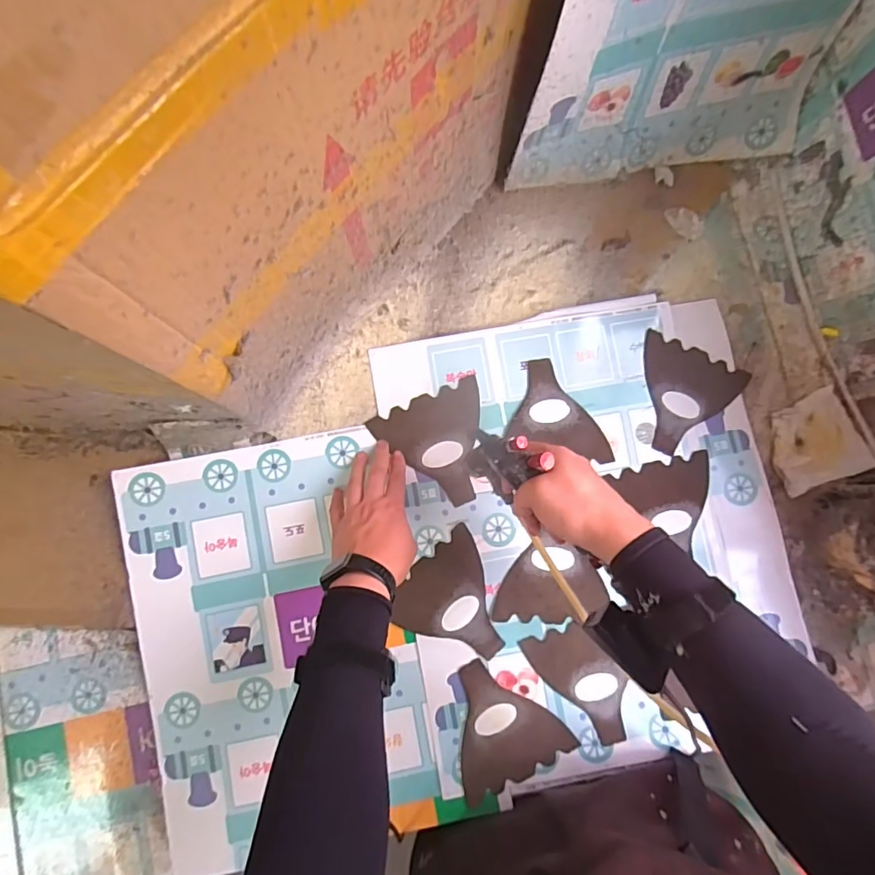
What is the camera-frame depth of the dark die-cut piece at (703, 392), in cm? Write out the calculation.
Edges: (671, 339), (671, 457)
Real size across the line of sight ≈ 14.3 cm
Size in the image = 457 − 339 = 118 px
Focal length ≈ 500 px
Depth = focal length × real size / size in the image = 500 × 14.3 / 118 = 60.6 cm
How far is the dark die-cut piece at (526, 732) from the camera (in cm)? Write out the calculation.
Edges: (476, 658), (475, 807)
Real size across the line of sight ≈ 16.9 cm
Size in the image = √((476 − 475)² + (807 − 658)²) = 149 px
Depth = focal length × real size / size in the image = 500 × 16.9 / 149 = 56.7 cm
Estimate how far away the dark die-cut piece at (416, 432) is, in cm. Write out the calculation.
Edges: (462, 377), (462, 505)
Real size across the line of sight ≈ 15.1 cm
Size in the image = 505 − 377 = 128 px
Depth = focal length × real size / size in the image = 500 × 15.1 / 128 = 59.0 cm
